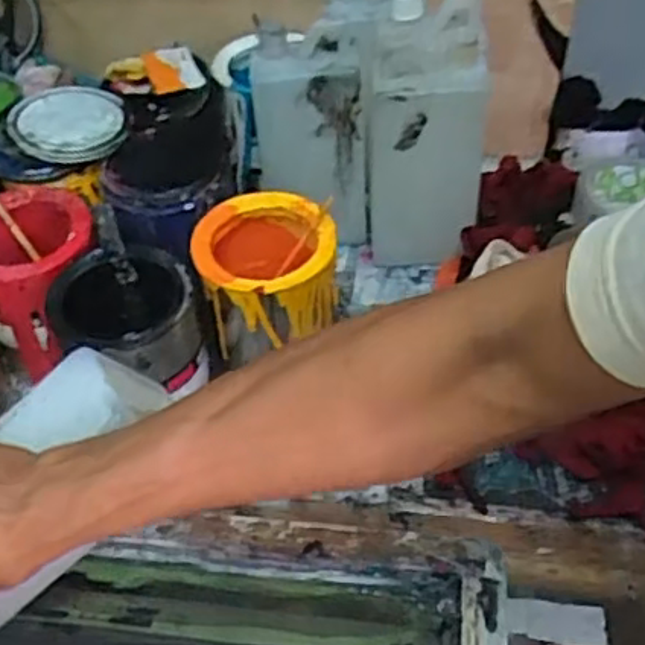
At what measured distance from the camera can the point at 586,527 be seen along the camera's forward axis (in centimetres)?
64.1

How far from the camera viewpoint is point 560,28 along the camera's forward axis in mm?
847

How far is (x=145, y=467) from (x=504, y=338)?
7.06 inches

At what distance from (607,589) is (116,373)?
1.220 feet

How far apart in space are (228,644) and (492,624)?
0.173m

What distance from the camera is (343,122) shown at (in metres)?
0.750

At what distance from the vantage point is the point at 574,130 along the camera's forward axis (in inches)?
34.14

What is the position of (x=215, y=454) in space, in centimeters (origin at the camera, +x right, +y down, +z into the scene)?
(-5.2, 6.4, 41.6)

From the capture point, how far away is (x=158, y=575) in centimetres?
60.4

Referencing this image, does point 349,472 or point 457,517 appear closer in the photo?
point 349,472

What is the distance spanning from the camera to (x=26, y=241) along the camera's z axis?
0.711 m

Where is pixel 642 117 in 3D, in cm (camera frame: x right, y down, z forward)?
(30.6, -19.6, 86.6)

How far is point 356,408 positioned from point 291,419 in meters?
0.032

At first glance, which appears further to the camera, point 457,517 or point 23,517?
point 457,517

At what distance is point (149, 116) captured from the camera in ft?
2.455

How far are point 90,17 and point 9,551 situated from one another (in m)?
0.611

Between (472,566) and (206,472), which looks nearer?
(206,472)

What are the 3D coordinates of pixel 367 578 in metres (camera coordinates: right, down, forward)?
(0.030, 0.173, 0.582)

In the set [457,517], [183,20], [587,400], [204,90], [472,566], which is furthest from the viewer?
[183,20]

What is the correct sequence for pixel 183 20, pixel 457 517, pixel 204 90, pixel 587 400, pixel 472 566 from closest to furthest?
1. pixel 587 400
2. pixel 472 566
3. pixel 457 517
4. pixel 204 90
5. pixel 183 20

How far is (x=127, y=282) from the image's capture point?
65.2cm

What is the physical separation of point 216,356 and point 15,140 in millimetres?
243

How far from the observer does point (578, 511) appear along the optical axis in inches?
25.57
